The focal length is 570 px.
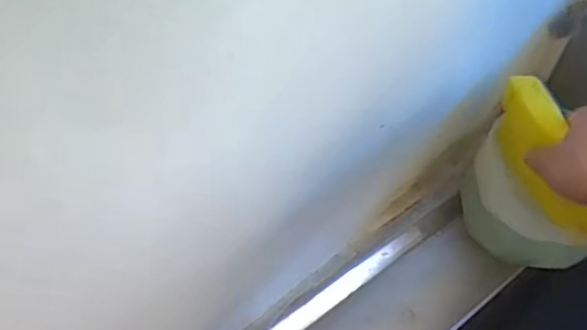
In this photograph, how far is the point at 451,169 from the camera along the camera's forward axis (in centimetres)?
58.8

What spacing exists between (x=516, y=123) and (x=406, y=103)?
5.21 inches

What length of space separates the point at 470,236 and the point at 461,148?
0.104m

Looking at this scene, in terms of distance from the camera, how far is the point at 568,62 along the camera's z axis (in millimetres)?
607

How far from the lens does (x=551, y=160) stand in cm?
43.3

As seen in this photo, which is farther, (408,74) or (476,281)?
(476,281)

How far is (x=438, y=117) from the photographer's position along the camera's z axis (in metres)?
0.509

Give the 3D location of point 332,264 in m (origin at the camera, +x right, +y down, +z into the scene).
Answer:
(0.033, 0.086, 0.492)

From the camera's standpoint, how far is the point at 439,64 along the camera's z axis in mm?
457

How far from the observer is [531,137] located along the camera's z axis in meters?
0.501

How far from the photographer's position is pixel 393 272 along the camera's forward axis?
50.5cm

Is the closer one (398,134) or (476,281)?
(398,134)

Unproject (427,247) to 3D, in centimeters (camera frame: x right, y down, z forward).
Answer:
(12.3, 7.6, 53.2)

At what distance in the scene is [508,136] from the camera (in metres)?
0.523

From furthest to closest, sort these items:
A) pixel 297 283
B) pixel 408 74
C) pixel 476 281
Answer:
pixel 476 281 → pixel 297 283 → pixel 408 74

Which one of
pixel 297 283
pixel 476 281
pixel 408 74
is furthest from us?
pixel 476 281

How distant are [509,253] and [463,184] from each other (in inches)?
3.14

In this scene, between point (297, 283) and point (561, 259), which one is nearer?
point (297, 283)

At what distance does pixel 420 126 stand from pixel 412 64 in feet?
0.286

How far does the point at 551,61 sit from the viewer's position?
613 millimetres

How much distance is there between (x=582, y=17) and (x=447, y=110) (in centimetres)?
17.9

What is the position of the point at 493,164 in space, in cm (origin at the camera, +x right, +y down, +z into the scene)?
(17.7, 0.0, 52.3)

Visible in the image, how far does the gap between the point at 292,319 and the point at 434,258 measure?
0.498 ft
